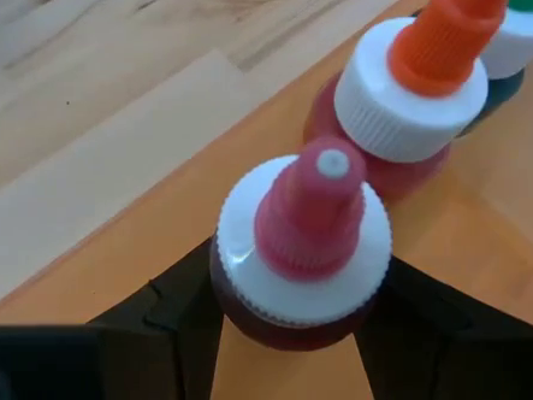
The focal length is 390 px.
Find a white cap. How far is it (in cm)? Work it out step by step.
Pixel: (402, 124)
Edge pixels: (350, 60), (461, 129)
Span in the image = sqrt((461 - 350)**2 + (129 - 60)**2) = 131 px
True span ~ 3.5 cm
Depth = focal length * true span / span in the image = 390 * 3.5 / 131 = 10.4 cm
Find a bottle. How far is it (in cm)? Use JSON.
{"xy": [301, 242], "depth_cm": 6.5}
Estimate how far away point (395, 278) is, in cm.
7.7
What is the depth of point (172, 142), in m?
0.173
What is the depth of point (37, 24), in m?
0.193
